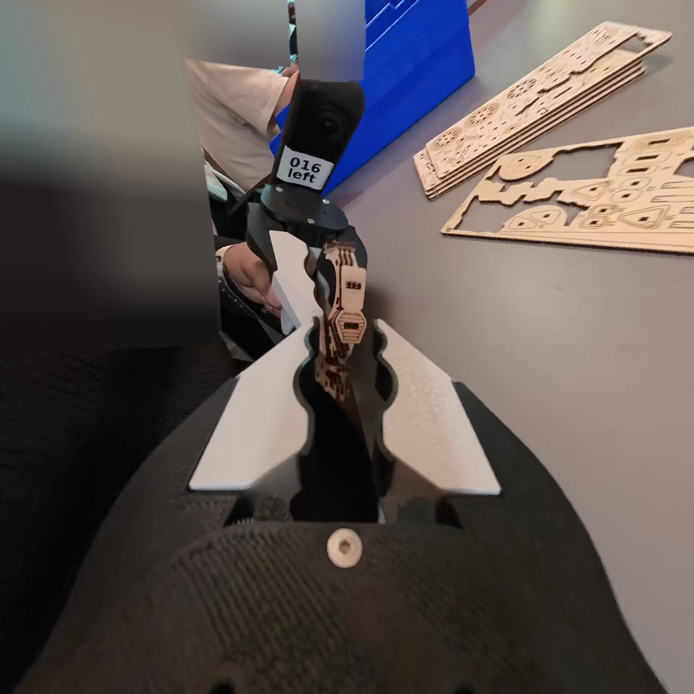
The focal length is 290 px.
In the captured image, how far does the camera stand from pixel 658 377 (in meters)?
0.12

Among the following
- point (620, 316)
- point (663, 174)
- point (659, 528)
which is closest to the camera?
point (659, 528)

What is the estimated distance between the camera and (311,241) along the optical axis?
0.23 metres

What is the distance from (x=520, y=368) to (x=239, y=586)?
15.5 cm

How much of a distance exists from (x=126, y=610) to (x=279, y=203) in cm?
23.2

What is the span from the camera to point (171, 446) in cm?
7.2

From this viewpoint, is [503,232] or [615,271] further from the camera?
[503,232]

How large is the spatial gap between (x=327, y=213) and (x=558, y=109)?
0.662 ft

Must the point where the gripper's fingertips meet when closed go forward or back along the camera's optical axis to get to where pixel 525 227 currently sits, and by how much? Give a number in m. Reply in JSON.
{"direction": "forward", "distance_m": 0.044}

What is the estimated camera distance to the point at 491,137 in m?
0.26

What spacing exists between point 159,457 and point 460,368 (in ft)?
0.50

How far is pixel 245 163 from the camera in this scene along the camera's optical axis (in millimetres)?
1018

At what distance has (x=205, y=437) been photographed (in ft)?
0.24

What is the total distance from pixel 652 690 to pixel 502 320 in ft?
0.51

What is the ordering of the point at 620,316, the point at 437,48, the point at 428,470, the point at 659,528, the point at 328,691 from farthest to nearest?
the point at 437,48, the point at 620,316, the point at 659,528, the point at 428,470, the point at 328,691

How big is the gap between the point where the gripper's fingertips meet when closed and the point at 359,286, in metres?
0.02

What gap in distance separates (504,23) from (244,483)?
650 millimetres

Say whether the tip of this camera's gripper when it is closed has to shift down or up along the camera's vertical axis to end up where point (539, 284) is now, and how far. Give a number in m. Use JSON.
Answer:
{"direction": "up", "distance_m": 0.023}

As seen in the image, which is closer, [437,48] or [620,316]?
[620,316]

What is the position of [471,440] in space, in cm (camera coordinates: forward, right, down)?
(7.4, 3.1, 2.4)

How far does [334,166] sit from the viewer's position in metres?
0.23

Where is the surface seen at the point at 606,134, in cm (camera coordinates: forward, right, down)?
(20.3, 18.1, -14.8)

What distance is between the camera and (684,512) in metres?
0.10

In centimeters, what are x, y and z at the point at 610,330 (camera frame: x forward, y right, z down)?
(13.8, 12.5, -0.8)

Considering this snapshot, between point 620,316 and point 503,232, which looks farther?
point 503,232

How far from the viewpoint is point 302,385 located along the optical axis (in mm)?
96

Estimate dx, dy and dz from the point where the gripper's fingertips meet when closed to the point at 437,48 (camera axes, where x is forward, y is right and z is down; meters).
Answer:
(0.199, 0.109, -0.345)
